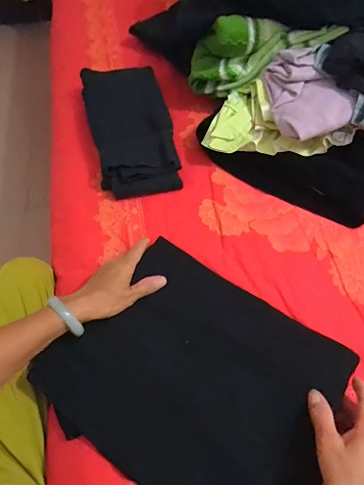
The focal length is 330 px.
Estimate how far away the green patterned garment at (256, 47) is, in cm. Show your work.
Endpoints: (201, 95), (335, 25)
Real span ≈ 27.1 cm
Apparent span = √((335 − 201)² + (95 − 25)²) = 151 px
Depth = focal length × real span ÷ apparent span = 330 × 27.1 ÷ 151 = 59.2 cm
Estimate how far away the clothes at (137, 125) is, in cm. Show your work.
Endpoints: (119, 69), (144, 196)
Real span ≈ 24.5 cm
Apparent span = √((144 − 119)² + (196 − 69)²) = 129 px
Depth = focal length × real span ÷ apparent span = 330 × 24.5 ÷ 129 = 62.7 cm
